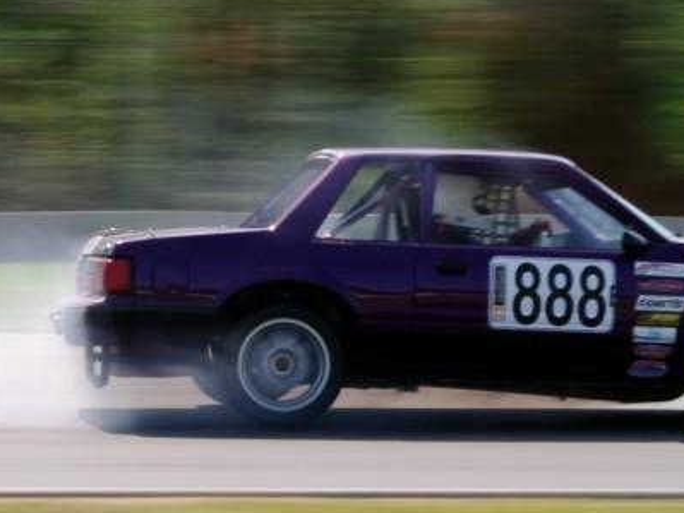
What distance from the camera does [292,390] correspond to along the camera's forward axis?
19.8 metres

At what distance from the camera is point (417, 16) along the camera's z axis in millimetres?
55427

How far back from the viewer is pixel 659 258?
64.8 ft

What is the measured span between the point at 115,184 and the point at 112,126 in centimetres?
132

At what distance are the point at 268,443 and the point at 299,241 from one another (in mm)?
1234

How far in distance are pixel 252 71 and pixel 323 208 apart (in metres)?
35.3

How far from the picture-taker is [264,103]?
54733mm

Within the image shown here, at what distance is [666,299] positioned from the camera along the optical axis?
64.5ft

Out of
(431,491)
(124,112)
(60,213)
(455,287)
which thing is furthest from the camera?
(124,112)

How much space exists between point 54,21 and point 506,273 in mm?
36598

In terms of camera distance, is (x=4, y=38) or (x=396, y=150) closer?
(x=396, y=150)

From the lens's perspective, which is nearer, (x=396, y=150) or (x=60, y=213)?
(x=396, y=150)

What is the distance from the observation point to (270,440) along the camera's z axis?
62.8 ft

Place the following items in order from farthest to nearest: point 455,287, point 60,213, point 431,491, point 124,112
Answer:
point 124,112 → point 60,213 → point 455,287 → point 431,491

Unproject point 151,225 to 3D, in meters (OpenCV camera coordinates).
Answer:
(-2.11, -0.34, 42.86)

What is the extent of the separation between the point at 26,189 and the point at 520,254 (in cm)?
3381

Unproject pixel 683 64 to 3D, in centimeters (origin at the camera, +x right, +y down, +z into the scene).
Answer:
(482, -271, 5429)

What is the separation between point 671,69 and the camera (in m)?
54.4

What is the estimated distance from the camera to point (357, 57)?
55104mm

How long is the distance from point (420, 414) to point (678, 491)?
5.23 m

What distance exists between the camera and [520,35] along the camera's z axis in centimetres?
5543

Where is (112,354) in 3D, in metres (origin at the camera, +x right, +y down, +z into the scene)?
(-1.16, 0.49, 19.50)

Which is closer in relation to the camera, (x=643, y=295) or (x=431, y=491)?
(x=431, y=491)
